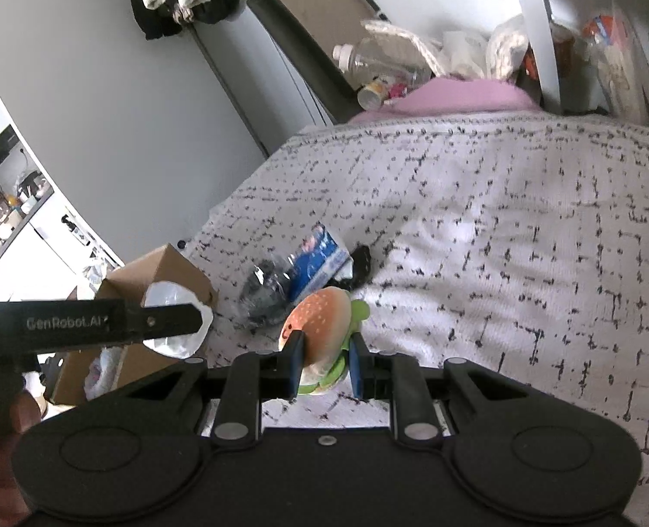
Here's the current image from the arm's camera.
At which pixel can you see a burger plush, and how far away, in cm?
x=322, y=331, 13.6 cm
